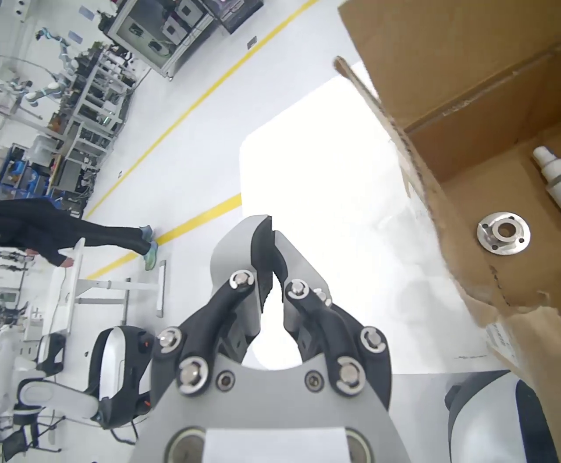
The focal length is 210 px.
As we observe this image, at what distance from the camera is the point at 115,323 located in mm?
2038

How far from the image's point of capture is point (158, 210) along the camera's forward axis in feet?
6.928

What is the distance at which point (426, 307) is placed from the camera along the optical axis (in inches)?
11.23

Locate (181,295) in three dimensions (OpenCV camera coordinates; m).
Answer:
(-0.702, 0.478, 1.585)

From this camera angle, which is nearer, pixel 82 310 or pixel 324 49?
pixel 324 49

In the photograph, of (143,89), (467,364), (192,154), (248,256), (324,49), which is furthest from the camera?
(143,89)

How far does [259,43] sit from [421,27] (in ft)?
7.317

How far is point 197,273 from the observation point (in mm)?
1529

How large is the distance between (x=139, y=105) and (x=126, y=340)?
374.7 cm

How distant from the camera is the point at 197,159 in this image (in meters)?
1.896

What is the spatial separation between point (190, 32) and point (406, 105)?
3.331m

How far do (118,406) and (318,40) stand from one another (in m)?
2.801

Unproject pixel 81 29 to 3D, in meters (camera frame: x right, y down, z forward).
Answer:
(-3.962, -4.207, 3.716)

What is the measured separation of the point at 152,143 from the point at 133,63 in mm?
3723

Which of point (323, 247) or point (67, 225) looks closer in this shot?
point (323, 247)

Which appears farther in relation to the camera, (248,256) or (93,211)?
(93,211)

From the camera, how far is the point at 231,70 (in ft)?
6.339

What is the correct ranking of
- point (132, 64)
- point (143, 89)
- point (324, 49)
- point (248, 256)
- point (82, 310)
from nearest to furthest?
point (248, 256) → point (324, 49) → point (82, 310) → point (143, 89) → point (132, 64)

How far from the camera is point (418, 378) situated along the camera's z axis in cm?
68.8

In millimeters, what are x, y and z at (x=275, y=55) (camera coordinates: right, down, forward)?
(21, -1404, 1601)

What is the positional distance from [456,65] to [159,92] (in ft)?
12.604

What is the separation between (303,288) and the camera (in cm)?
8.5

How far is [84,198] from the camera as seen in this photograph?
3900 millimetres
